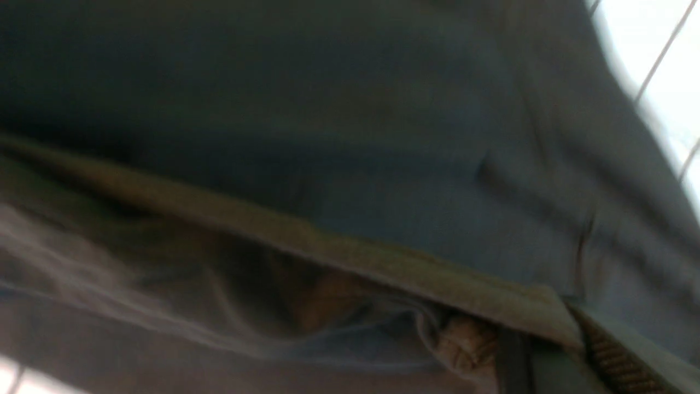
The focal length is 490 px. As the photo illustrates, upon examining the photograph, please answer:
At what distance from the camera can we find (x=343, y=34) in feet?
0.68

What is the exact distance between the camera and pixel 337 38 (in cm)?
20.6

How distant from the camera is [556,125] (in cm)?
24.1

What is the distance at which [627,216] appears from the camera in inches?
10.14

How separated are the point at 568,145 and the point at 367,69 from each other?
108 millimetres

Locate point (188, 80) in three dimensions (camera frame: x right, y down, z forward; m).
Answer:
(-0.066, -0.048, 0.191)

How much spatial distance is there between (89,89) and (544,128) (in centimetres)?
19.7

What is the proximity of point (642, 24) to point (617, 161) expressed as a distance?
71mm

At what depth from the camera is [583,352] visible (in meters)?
0.09

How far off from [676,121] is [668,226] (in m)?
0.06

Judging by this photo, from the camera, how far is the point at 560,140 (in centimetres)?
24.3

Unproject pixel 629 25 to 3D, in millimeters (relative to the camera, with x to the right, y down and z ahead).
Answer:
(136, -91, 251)

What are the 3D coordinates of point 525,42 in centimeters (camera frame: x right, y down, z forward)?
(7.8, -7.7, 23.5)

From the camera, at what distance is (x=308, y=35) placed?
20.3 cm

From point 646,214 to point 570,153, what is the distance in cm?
5.7

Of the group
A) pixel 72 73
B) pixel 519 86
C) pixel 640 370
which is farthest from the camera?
pixel 519 86

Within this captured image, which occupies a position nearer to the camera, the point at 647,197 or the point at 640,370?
the point at 640,370

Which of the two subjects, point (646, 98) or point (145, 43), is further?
point (646, 98)

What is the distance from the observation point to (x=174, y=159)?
7.46 inches

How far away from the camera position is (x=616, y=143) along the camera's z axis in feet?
0.82

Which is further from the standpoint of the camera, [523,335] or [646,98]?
[646,98]

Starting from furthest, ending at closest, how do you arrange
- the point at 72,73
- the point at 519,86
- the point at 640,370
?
the point at 519,86 > the point at 72,73 > the point at 640,370

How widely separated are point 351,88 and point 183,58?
6.7 cm
